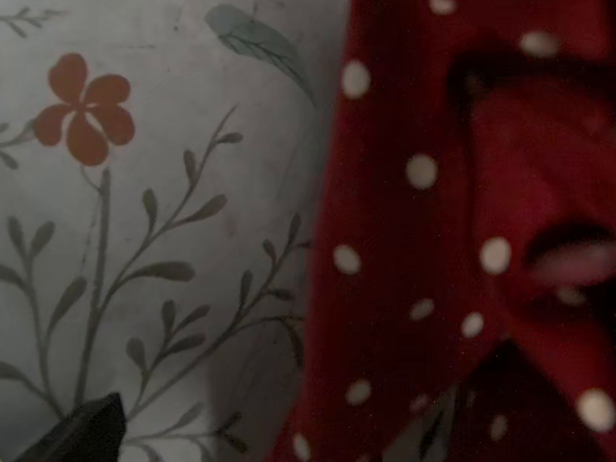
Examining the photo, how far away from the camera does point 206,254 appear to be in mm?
125

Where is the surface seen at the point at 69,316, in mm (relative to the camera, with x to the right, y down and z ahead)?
(-46, 15, 115)

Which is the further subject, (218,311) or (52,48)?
(218,311)

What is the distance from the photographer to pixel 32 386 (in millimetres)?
116

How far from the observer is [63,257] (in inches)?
4.42

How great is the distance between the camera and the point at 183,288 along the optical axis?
124 millimetres

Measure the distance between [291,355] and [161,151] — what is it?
2.31 inches

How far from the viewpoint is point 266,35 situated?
0.389 ft

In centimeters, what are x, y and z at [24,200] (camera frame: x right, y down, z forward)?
(-5.2, -0.6, 10.7)

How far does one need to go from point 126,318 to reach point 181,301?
0.011 m

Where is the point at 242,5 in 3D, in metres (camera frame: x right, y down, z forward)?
(-0.015, -0.048, 0.115)

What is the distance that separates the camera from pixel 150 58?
11.0cm

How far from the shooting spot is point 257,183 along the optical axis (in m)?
0.126

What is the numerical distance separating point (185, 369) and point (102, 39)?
6.9 cm

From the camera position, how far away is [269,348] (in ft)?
0.453

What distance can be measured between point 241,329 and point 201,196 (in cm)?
3.2

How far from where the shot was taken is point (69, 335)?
0.116 meters

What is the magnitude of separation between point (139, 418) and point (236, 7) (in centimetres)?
8.7

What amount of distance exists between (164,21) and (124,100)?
17 millimetres
